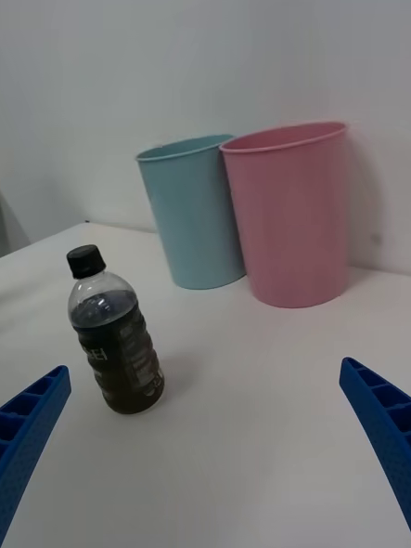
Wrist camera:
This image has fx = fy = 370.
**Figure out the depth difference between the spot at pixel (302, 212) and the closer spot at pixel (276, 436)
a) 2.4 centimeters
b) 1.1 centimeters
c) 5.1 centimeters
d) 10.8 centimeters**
d

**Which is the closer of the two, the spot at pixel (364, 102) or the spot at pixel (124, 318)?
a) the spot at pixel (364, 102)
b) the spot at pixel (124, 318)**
b

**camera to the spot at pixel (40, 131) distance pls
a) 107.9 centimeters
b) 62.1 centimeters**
a

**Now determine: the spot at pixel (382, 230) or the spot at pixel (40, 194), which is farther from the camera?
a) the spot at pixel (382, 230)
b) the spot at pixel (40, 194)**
b

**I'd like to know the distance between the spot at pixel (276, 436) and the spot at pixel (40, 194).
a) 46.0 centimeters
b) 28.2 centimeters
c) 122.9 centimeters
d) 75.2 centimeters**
c

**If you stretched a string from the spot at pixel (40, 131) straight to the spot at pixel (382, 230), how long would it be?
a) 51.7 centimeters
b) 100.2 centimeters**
b

